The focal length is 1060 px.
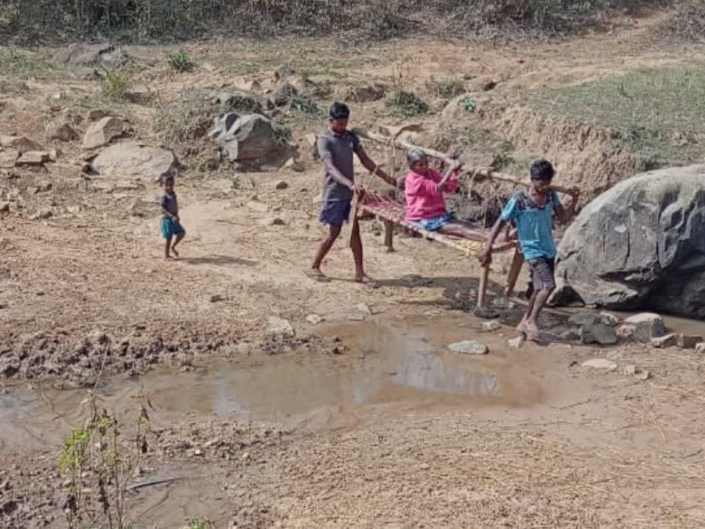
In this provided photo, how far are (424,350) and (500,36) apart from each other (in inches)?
421

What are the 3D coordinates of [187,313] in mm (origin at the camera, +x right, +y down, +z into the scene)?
(-1185, 355, 7597)

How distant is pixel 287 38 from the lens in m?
16.4

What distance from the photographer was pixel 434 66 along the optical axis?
1495 cm

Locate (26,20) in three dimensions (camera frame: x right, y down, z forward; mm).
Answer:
(-4861, -3631, 15684)

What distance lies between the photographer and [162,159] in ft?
35.5

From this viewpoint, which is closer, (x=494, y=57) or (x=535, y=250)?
(x=535, y=250)

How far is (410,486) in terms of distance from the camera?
17.1 ft

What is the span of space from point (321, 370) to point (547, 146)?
4458 millimetres

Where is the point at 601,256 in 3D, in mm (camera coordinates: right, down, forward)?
(1917, -60, 8248)

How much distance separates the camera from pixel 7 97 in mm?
12370

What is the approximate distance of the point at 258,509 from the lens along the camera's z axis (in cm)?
500

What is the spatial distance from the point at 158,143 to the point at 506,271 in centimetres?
430

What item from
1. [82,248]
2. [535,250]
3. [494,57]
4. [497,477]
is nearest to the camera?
[497,477]

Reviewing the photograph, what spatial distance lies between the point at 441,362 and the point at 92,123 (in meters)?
6.27

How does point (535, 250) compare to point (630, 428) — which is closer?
point (630, 428)

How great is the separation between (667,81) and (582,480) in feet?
26.2

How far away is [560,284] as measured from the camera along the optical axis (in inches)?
333

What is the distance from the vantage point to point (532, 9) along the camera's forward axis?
57.2ft

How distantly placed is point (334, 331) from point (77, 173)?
4278 millimetres

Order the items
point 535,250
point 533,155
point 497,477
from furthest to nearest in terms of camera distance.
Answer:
point 533,155, point 535,250, point 497,477

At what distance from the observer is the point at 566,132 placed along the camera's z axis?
10.3 metres
